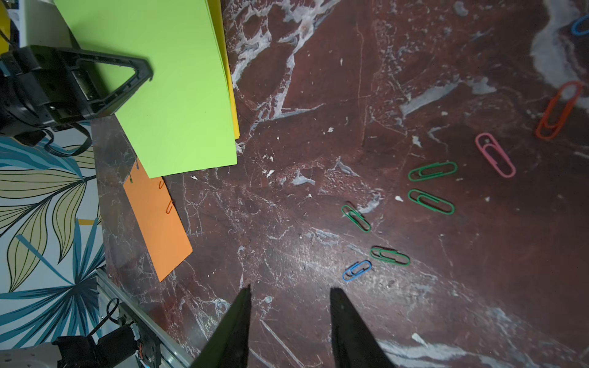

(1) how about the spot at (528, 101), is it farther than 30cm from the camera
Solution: No.
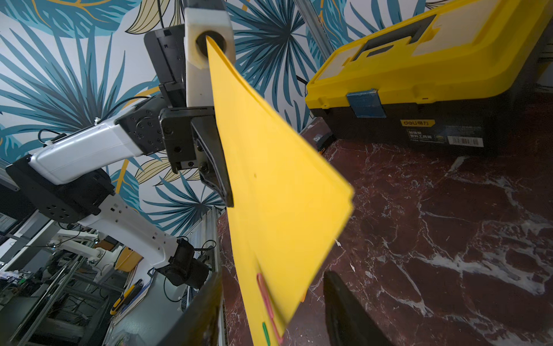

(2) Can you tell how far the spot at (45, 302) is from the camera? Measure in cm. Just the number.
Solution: 166.9
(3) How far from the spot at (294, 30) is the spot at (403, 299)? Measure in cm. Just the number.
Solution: 75.6
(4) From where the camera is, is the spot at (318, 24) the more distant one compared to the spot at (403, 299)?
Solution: Yes.
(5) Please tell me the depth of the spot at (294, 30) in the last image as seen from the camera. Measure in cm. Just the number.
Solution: 68.4
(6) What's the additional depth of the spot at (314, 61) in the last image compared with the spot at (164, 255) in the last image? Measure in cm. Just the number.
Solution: 28.6
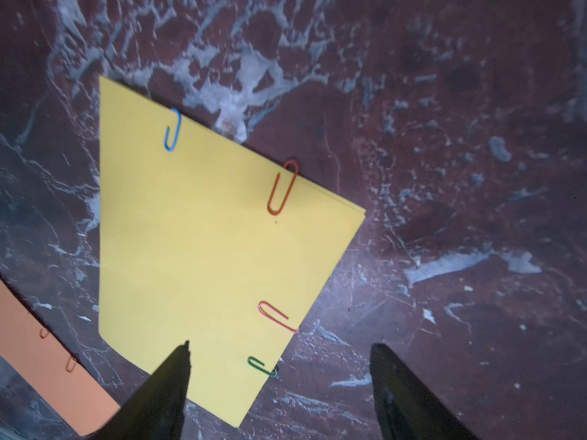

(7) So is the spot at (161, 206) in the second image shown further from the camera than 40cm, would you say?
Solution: Yes.
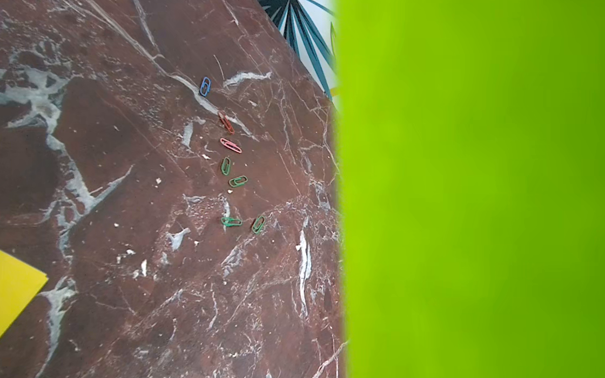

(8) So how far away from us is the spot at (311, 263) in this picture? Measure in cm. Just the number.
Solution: 44.6
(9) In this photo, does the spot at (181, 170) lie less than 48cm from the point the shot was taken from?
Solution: Yes.
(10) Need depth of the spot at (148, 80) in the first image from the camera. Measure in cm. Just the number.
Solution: 24.3
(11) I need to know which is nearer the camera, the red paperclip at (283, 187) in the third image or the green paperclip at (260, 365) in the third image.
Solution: red paperclip
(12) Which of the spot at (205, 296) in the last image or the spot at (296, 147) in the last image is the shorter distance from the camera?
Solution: spot at (205, 296) in the last image
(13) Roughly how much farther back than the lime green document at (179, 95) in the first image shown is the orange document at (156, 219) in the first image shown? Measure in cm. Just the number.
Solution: 13.3
